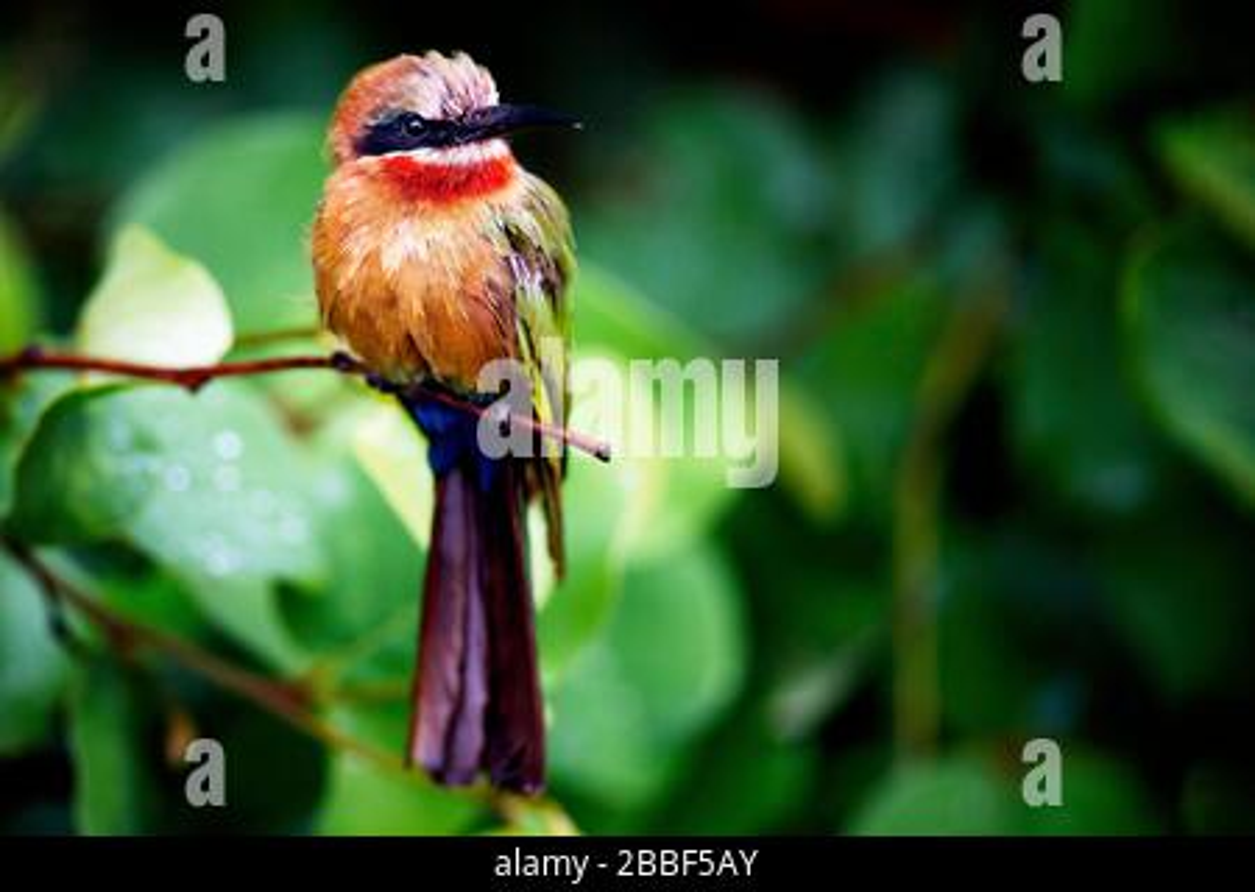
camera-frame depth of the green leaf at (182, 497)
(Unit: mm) 820 millimetres.
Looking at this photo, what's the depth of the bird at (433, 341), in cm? 65.3 centimetres.
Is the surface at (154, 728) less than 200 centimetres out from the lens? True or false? True.
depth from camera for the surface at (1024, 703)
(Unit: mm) 1144 millimetres.
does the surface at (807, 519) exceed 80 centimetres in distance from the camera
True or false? True.
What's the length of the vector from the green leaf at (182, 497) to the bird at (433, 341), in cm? 19.8 centimetres.
